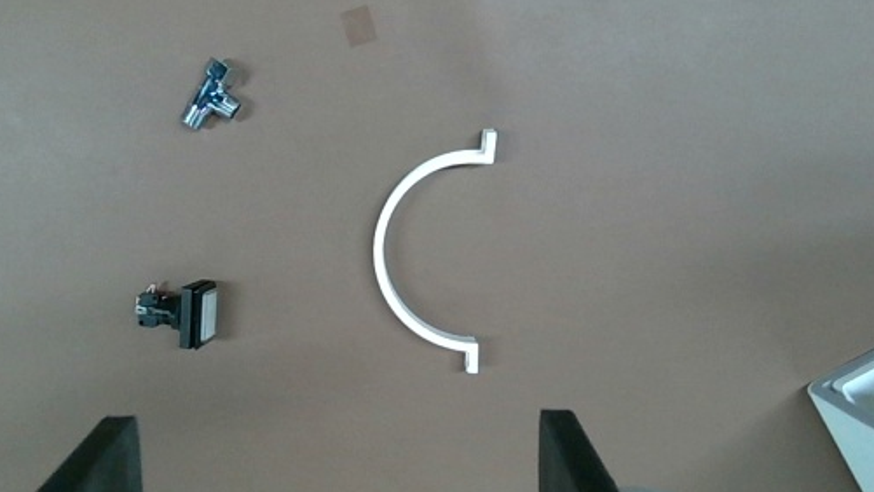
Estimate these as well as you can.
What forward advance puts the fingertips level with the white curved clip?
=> 38.3 cm
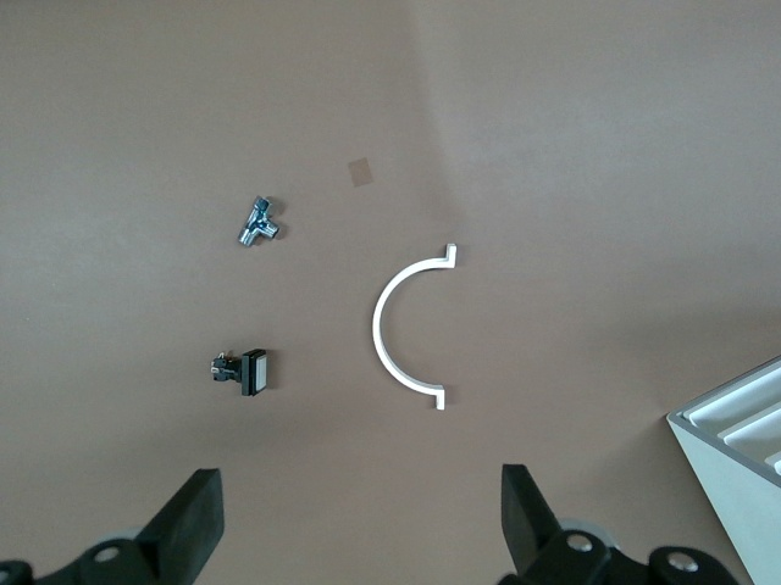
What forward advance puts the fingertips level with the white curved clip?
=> 39.5 cm
